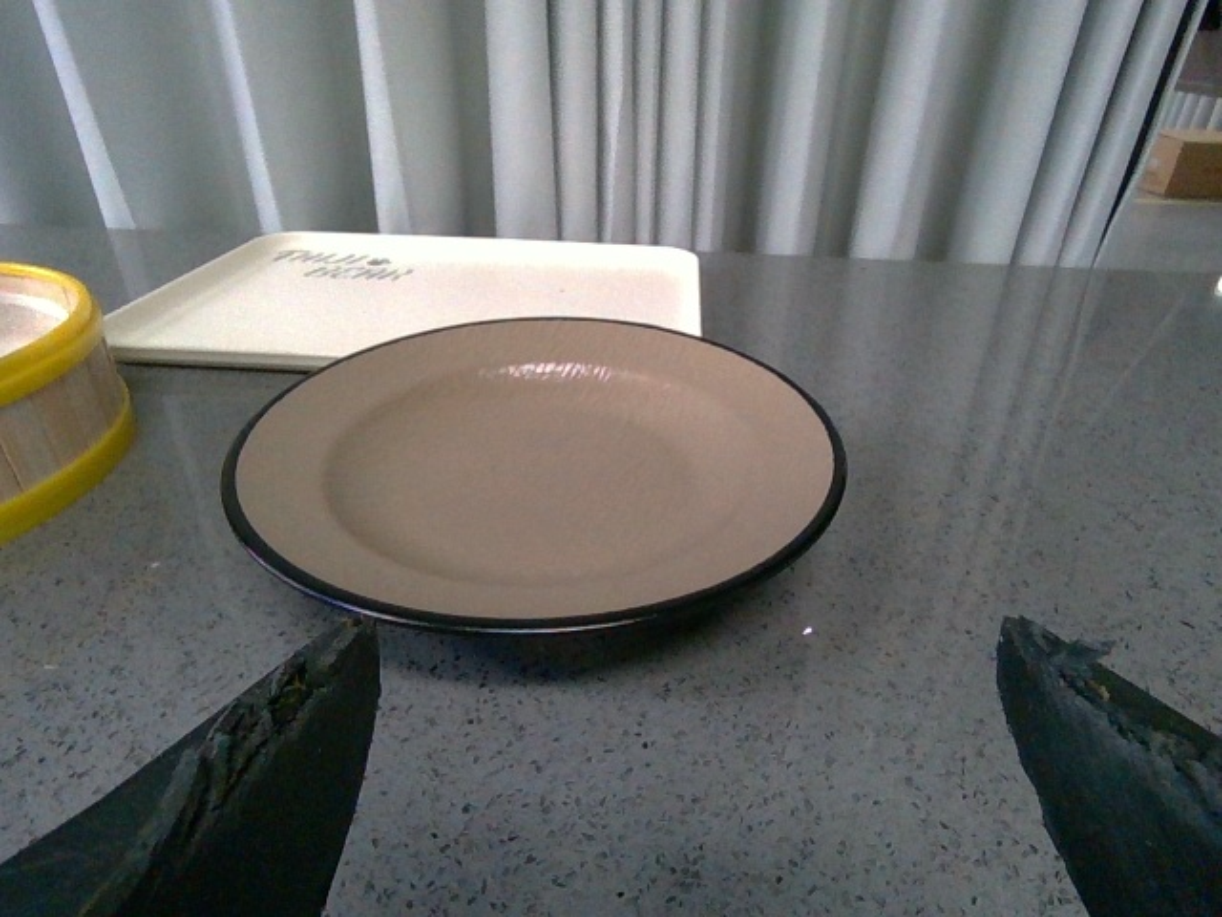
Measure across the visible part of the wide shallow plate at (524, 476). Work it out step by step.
Actual span ≈ 21.3 cm
Edges: (224, 475), (844, 475)
Span in the image = 844 - 224 = 620 px
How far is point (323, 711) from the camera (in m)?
0.084
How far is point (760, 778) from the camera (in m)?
0.215
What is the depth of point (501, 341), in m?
0.373
